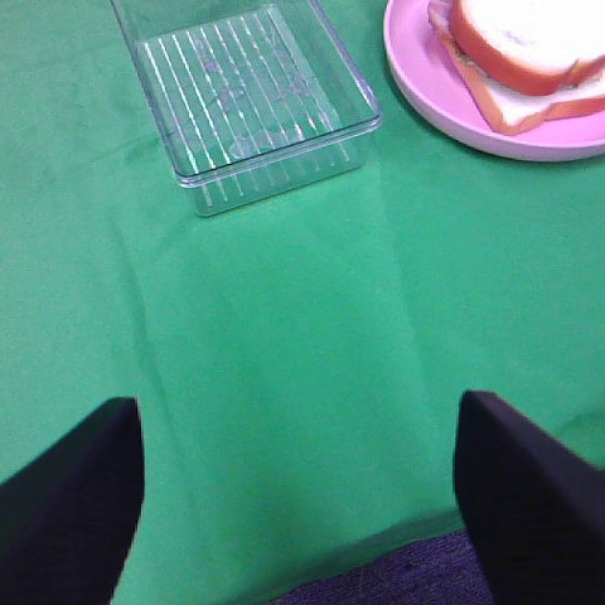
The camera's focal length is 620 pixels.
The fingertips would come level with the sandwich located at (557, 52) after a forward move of 329 millimeters.
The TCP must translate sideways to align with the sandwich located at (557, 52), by 175 millimeters to the right.
